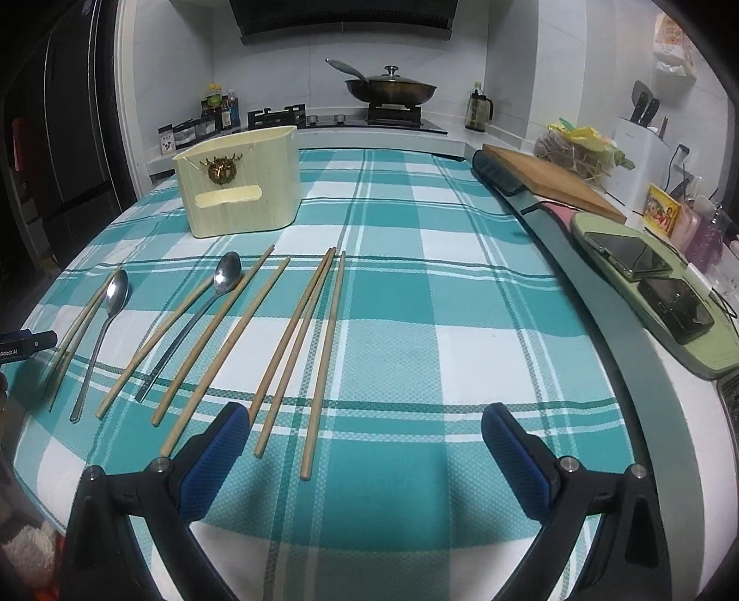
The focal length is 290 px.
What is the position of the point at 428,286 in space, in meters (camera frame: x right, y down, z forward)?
(0.062, -0.032, 0.270)

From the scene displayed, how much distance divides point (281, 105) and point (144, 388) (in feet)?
4.416

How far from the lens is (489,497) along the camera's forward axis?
0.444 ft

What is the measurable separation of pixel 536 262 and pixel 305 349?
302 mm

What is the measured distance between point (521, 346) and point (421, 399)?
0.350 feet

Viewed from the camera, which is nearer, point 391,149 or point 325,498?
point 325,498

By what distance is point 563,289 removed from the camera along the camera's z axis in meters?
0.277

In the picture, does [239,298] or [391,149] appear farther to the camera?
[391,149]

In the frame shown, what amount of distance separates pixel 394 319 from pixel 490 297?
0.342ft

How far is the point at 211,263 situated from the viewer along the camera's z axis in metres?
0.297

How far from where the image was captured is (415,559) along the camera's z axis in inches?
4.42

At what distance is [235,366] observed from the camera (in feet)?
0.662

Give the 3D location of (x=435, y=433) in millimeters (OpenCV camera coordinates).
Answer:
(46, 73, 169)

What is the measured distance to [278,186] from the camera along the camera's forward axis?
31.2 centimetres

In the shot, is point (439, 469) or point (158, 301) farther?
point (158, 301)

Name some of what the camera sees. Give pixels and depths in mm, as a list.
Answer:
- wooden cutting board [550, 180]: 356 mm
- cream utensil holder [240, 180]: 293 mm
- lidded wok [390, 88]: 669 mm
- smaller spoon [227, 278]: 259 mm

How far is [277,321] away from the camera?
0.236 meters

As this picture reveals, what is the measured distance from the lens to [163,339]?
0.216 m
